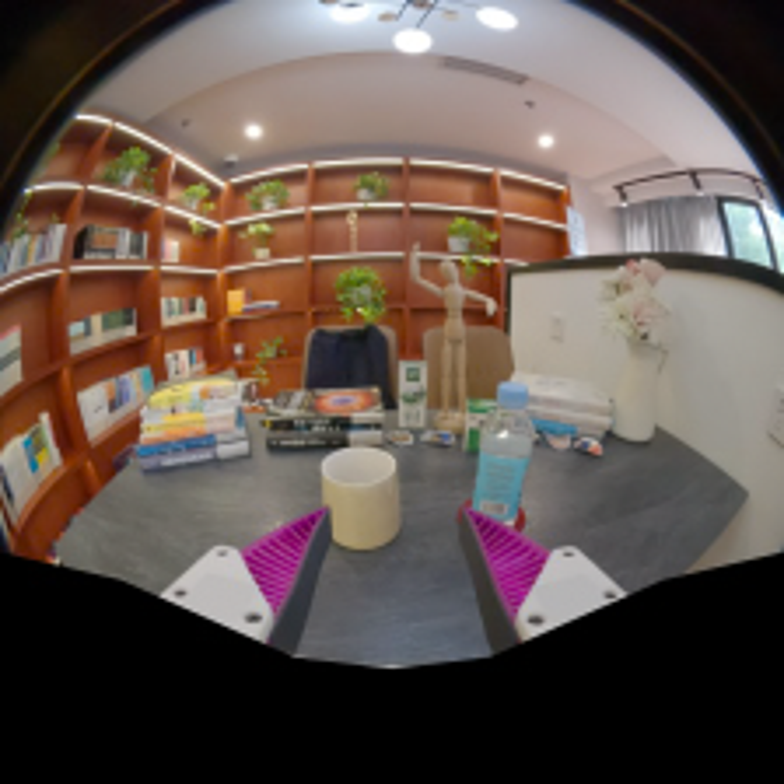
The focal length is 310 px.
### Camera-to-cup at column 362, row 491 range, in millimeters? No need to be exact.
276

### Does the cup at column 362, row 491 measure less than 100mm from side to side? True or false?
true

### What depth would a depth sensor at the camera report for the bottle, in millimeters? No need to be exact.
274

